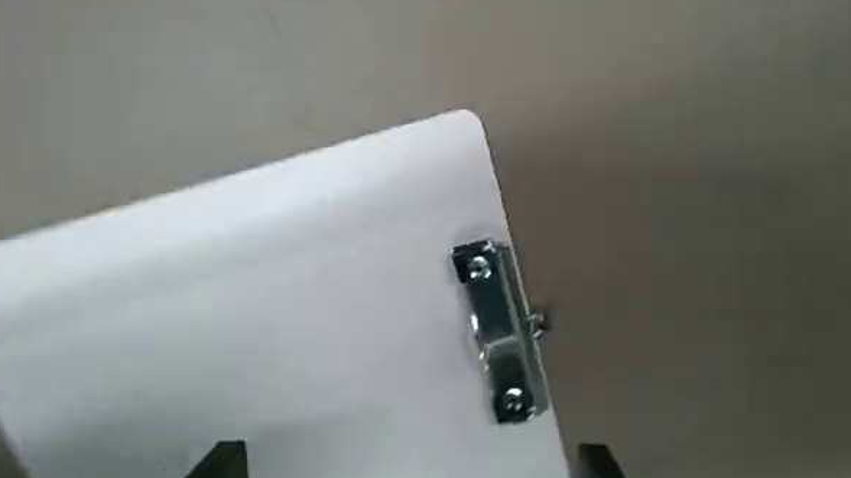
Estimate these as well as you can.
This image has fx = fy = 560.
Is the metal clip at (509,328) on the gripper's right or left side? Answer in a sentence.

To center on the metal clip at (509,328), the arm must translate right.

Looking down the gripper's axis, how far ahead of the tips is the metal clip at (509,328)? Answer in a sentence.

The remaining forward travel before the fingers are even with the metal clip at (509,328) is 126 mm.

